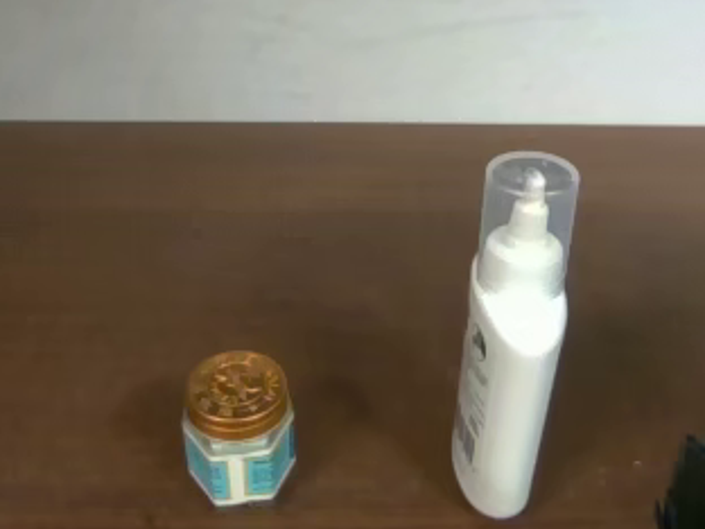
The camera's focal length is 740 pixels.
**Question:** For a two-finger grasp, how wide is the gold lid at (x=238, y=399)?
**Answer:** 3.8 centimetres

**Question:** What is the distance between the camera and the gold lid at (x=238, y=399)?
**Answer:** 27.4 centimetres

